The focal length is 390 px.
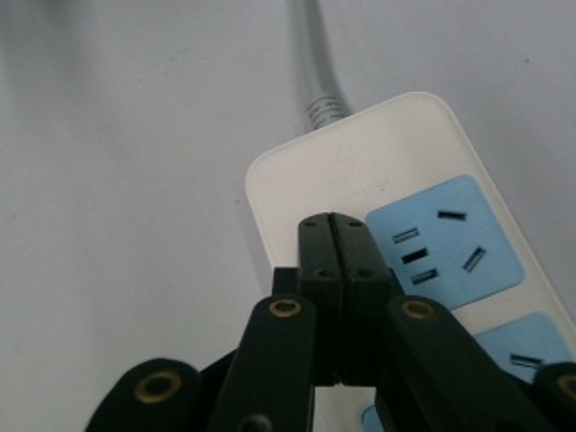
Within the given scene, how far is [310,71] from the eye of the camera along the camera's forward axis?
0.169 m

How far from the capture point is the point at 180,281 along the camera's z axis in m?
0.155

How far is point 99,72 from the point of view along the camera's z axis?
0.634 ft

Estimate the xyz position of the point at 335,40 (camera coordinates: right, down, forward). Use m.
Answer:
(0.021, -0.077, 0.171)

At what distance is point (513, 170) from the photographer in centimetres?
14.1

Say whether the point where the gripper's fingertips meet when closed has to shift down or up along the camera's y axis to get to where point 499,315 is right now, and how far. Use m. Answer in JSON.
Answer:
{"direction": "down", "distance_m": 0.020}

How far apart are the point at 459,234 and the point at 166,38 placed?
0.163 meters

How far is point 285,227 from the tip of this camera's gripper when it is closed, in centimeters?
1.4

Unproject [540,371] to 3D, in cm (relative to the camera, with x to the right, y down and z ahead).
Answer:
(3.7, 2.3, 5.6)

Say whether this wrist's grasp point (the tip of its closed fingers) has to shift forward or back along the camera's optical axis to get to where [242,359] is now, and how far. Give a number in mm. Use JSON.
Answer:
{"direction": "back", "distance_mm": 56}

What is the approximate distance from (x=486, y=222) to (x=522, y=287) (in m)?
0.019

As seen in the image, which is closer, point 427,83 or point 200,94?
point 427,83

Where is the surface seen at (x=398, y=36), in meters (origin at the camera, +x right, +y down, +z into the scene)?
(0.047, -0.076, 0.165)

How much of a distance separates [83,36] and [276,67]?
109 millimetres

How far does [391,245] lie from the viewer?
11.3 cm

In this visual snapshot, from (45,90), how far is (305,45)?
0.437ft

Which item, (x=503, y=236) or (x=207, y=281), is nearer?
(x=503, y=236)

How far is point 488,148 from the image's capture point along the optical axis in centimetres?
14.5

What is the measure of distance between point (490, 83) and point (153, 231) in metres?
0.147

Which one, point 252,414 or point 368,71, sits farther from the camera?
point 368,71

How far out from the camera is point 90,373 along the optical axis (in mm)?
153

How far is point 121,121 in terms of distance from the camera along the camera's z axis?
0.183 meters

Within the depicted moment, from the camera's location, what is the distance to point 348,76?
16.5 centimetres

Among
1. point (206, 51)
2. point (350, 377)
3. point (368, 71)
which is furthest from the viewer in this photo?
point (206, 51)

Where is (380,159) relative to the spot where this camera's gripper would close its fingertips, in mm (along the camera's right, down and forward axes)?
(20, -24, 9)

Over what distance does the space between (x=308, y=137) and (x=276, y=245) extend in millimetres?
37

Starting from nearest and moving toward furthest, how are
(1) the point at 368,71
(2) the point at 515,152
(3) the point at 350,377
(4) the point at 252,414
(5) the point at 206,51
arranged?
(4) the point at 252,414 < (3) the point at 350,377 < (2) the point at 515,152 < (1) the point at 368,71 < (5) the point at 206,51
